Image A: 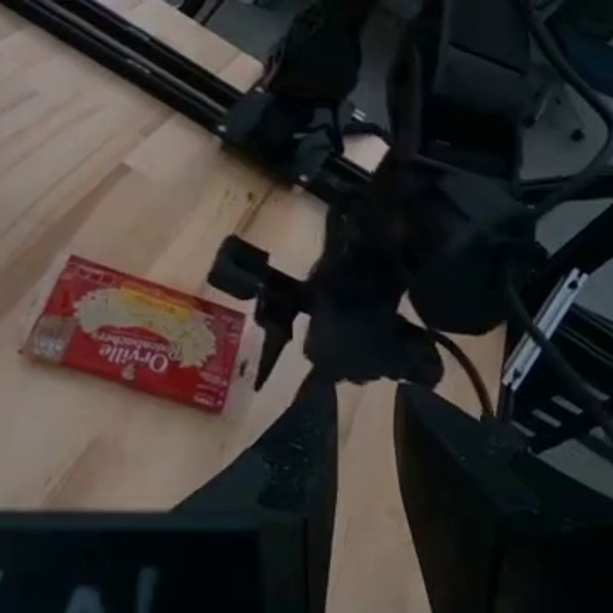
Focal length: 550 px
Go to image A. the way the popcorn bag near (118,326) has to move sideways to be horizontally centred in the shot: right.
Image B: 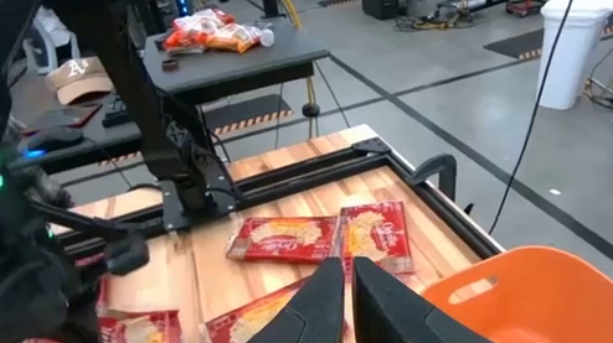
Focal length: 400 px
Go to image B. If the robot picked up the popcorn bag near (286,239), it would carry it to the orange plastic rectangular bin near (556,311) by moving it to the right in the frame.
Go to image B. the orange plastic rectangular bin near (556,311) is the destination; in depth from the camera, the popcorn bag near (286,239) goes closer
